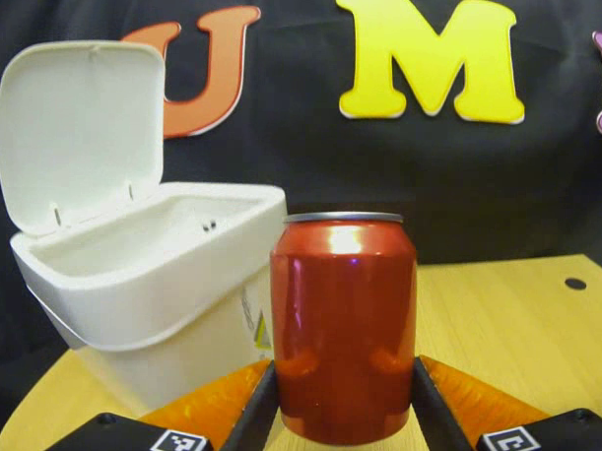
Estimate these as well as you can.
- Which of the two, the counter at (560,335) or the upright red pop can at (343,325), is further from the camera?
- The counter.
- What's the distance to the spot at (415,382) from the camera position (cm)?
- 11.1 centimeters.
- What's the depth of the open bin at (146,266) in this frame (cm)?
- 13.7 centimeters.
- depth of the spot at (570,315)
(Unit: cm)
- 37.5 centimeters.
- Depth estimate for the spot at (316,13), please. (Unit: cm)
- 44.0 centimeters.
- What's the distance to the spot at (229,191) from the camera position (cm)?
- 29.1 centimeters.
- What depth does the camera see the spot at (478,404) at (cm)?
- 7.8 centimeters.
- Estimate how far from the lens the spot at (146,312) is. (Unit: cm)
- 13.5 centimeters.
